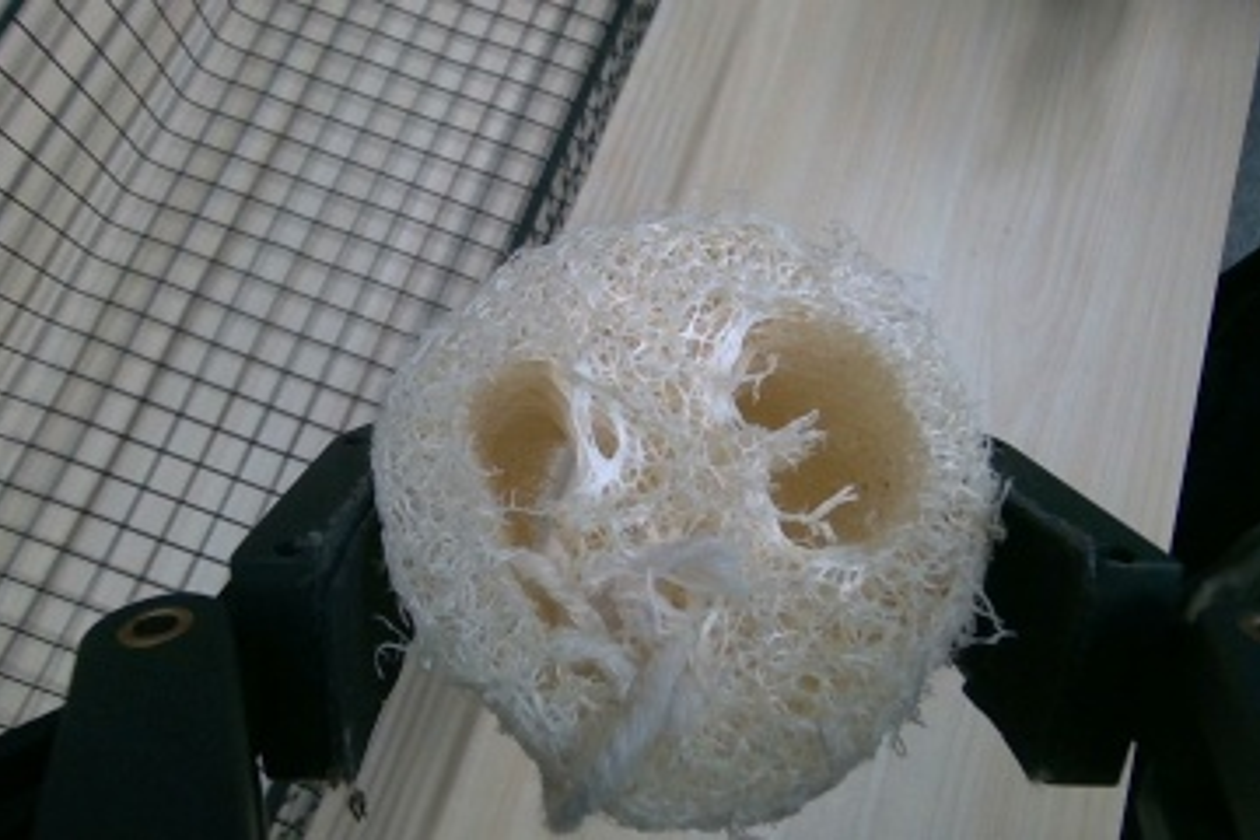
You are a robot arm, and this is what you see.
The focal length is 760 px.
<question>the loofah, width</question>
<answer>I'd say 0.048 m.</answer>
